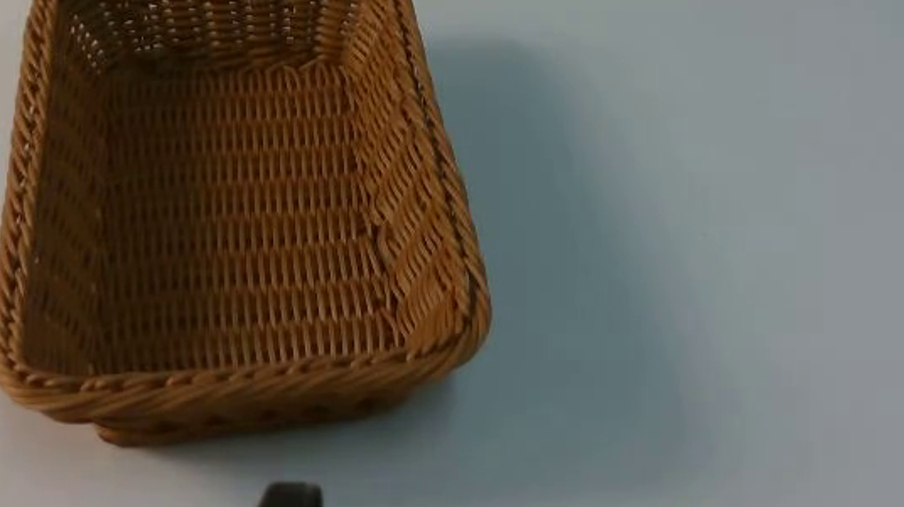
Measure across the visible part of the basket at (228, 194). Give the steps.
Real span ≈ 19.8 cm
Edges: (4, 207), (464, 188)
Span in pixels = sqrt((464 - 4)^2 + (207 - 188)^2) = 460 px
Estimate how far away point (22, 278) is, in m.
0.41
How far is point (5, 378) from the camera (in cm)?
37.9
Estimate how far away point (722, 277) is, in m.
0.51
